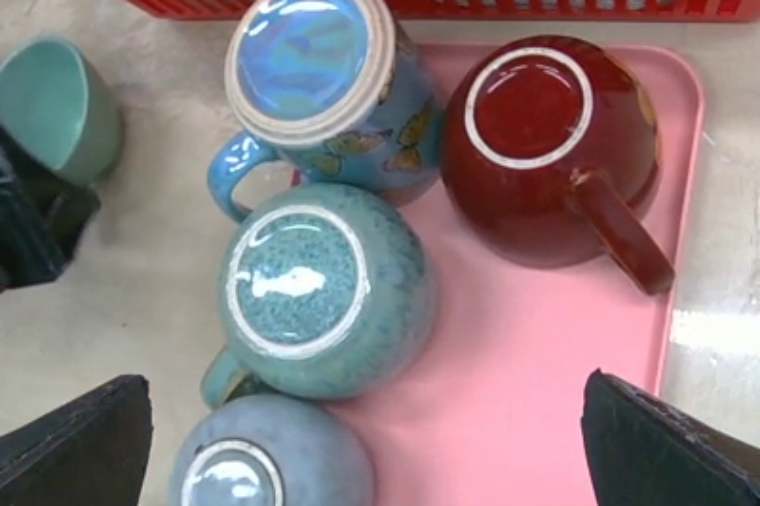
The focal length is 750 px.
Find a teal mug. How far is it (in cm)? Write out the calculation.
Pixel: (48, 96)
Edges: (9, 57), (115, 163)
Apparent span = sqrt((115 - 9)^2 + (163 - 57)^2) = 150 px
Physical span: about 9.2 cm
Distance = focal length * physical span / apparent span = 750 * 9.2 / 150 = 46.0 cm
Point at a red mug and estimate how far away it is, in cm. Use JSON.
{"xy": [551, 139], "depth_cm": 31.9}
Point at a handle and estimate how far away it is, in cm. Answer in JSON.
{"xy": [627, 242], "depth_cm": 32.8}
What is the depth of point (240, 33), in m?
0.342
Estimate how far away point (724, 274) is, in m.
0.363
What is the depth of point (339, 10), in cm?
32.7
